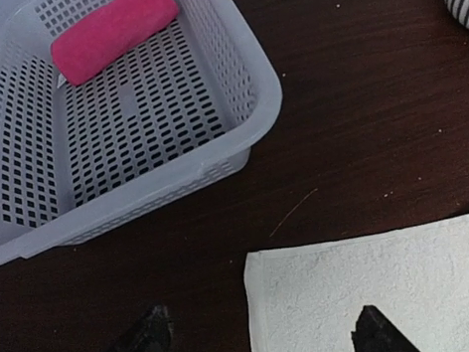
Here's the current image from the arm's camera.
Input: Which half of a mirrored copy of this photo contains the part of the white perforated basket seen at column 72, row 162, right or left?
Output: Right
Input: To slide the white perforated basket seen at column 72, row 162 to the horizontal centre of the photo, which way should it move, right or left?
Output: Right
Input: Would swinging the camera right bring the bright pink towel seen at column 144, row 8 closer to the middle of the image?
Output: No
